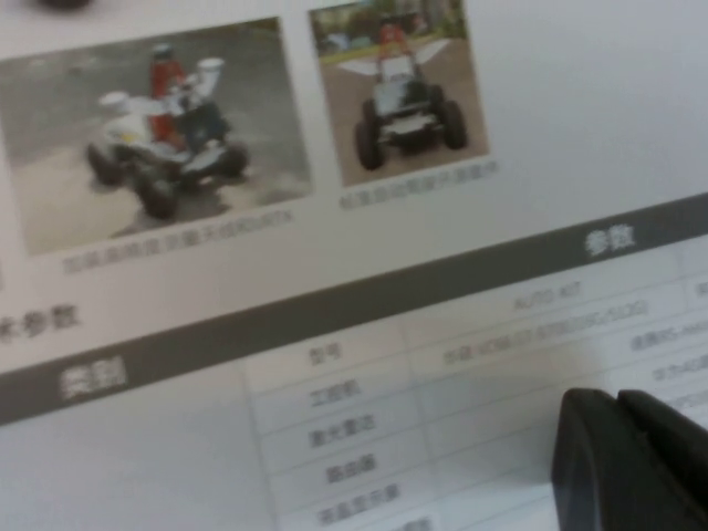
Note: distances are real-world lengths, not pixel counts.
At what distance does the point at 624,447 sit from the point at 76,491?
78 mm

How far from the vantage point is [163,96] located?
0.106 metres

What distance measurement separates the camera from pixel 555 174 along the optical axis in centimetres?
11.8

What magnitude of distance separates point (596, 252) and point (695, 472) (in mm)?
43

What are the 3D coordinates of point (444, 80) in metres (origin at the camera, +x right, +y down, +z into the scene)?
(0.016, -0.033, 0.116)

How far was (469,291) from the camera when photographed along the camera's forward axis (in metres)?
0.113

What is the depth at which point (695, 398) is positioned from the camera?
0.124 metres

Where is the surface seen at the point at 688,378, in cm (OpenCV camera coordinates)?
(6.2, 1.9, 12.5)

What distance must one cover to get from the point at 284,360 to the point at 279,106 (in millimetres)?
41

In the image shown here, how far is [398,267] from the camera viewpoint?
4.36 inches

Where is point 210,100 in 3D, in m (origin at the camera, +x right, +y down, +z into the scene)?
(-0.022, -0.028, 0.107)

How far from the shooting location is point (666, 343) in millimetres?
122

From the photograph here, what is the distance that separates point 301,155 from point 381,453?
0.050 metres

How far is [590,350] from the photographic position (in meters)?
0.115

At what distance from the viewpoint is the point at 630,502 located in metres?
0.077

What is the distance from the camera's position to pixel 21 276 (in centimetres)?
10.0
